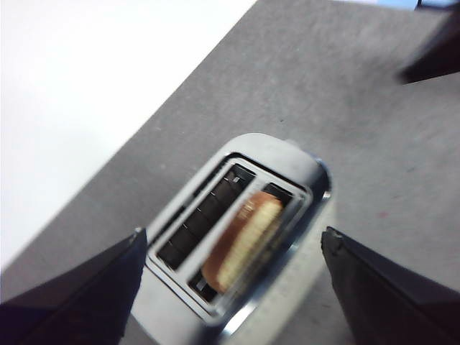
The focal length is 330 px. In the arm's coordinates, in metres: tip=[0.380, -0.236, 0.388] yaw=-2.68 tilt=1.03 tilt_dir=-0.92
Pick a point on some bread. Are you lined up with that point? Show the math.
Bread: at (244, 241)
Where the gripper would land if lowered vertically: below the image
Error right in the image ≈ -0.042 m
Error up in the image ≈ 0.077 m
Image right, in the arm's axes = (cos(yaw), sin(yaw)) = (cos(-2.68), sin(-2.68)) = (-0.895, -0.445)
Image up, in the arm's axes = (-sin(yaw), cos(yaw)) = (0.445, -0.895)
Move = error right × image right + error up × image up = -0.042 × (-0.895, -0.445) + 0.077 × (0.445, -0.895) = (0.072, -0.050) m
New position = tip + move = (0.380, -0.236) + (0.072, -0.050) = (0.452, -0.286) m
Distance to move = √(0.072² + (-0.050)²) = 0.088 m
Lined up (within 0.02 m)? 0.088 ≥ 0.02, so no
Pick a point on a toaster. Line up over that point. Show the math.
Toaster: at (287, 154)
Where the gripper would land if lowered vertically: below the image
Error right in the image ≈ 0.007 m
Error up in the image ≈ 0.185 m
Image right, in the arm's axes = (cos(yaw), sin(yaw)) = (cos(-2.68), sin(-2.68)) = (-0.895, -0.445)
Image up, in the arm's axes = (-sin(yaw), cos(yaw)) = (0.445, -0.895)
Move = error right × image right + error up × image up = 0.007 × (-0.895, -0.445) + 0.185 × (0.445, -0.895) = (0.076, -0.169) m
New position = tip + move = (0.380, -0.236) + (0.076, -0.169) = (0.456, -0.405) m
Distance to move = √(0.076² + (-0.169)²) = 0.185 m
Lined up already (within 0.02 m)? 0.185 ≥ 0.02, so no
